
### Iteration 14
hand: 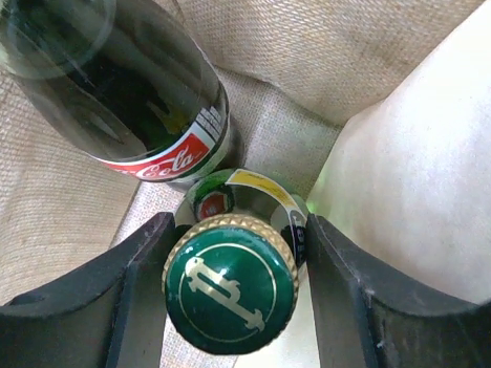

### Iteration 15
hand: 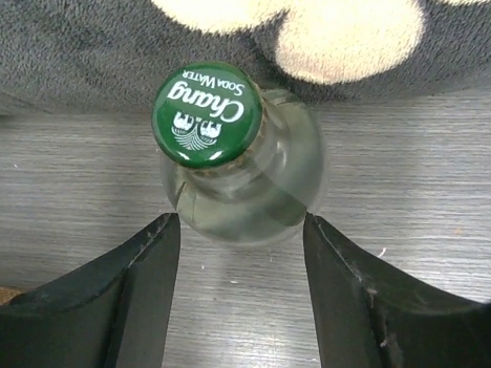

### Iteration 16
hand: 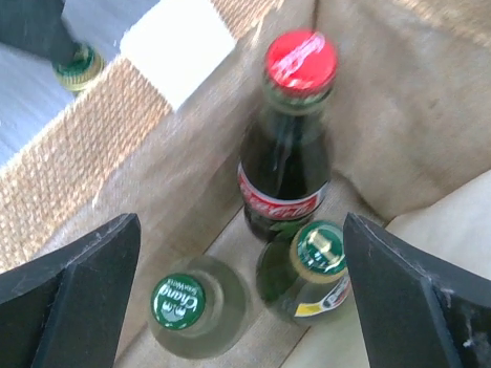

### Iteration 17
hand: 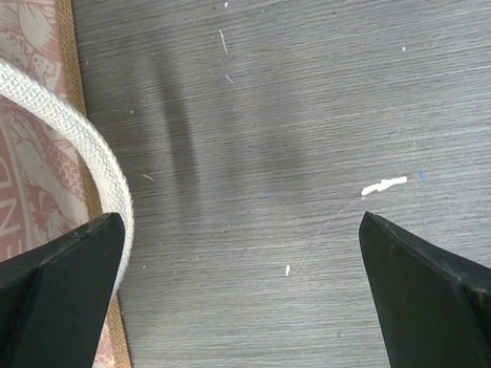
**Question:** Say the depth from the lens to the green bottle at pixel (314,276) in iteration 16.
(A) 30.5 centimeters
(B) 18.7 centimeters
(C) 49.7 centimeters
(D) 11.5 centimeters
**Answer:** B

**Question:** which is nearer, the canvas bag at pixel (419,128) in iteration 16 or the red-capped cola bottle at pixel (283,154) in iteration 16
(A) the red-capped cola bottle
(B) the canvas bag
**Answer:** A

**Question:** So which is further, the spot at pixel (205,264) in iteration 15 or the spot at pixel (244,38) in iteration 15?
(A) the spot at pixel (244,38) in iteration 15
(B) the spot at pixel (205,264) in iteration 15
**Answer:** B

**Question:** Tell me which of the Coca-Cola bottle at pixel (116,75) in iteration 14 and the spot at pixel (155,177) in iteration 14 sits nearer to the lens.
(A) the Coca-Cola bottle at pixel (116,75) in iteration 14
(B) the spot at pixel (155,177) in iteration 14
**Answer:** A

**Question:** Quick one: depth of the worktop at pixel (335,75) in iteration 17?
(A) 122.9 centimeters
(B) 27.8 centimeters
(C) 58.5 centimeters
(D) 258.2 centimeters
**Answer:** B

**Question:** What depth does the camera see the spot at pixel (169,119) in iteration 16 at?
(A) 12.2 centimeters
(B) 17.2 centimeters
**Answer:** B

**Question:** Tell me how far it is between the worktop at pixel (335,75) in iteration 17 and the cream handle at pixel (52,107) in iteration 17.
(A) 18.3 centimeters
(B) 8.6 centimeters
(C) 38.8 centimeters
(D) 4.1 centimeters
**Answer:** A

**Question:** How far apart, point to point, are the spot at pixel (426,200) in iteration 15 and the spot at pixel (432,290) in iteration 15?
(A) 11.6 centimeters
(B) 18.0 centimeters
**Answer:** B

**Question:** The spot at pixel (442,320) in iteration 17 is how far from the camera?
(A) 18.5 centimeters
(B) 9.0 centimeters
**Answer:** B

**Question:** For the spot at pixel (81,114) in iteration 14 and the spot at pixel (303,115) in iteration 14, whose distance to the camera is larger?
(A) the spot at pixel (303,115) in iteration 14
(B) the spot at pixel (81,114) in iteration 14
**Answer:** A

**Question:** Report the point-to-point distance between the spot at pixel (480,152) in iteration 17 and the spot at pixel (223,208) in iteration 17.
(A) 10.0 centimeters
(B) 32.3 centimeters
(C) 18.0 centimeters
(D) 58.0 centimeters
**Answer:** C

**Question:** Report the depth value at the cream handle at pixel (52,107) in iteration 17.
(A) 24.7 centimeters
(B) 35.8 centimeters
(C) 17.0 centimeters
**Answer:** C

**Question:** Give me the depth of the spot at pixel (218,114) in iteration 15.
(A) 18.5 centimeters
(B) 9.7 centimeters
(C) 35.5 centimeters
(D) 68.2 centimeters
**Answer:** B

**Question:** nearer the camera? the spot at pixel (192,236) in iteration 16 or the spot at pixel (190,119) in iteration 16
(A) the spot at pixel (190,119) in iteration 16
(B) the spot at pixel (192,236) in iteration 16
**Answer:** A

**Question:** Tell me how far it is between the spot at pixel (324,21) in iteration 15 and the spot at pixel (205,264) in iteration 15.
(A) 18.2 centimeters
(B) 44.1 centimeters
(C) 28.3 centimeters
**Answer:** A

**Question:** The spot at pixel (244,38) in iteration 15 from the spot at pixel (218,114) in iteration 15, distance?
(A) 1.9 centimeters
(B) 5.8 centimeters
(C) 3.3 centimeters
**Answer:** C

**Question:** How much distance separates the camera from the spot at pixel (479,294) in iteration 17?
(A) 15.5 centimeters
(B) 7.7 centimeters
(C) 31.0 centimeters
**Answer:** B

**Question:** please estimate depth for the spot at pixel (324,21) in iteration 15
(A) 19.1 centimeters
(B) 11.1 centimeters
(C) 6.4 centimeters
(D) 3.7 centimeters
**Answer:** B

